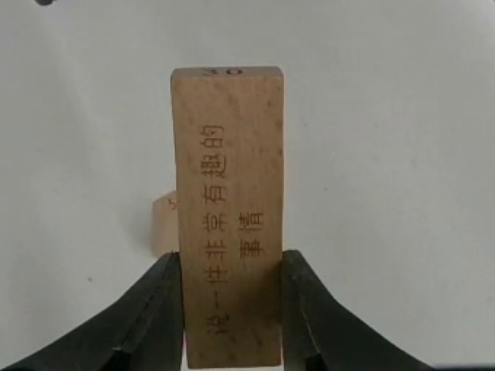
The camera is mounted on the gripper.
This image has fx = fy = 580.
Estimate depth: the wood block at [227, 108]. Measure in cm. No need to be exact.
13
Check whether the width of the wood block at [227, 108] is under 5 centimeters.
Yes
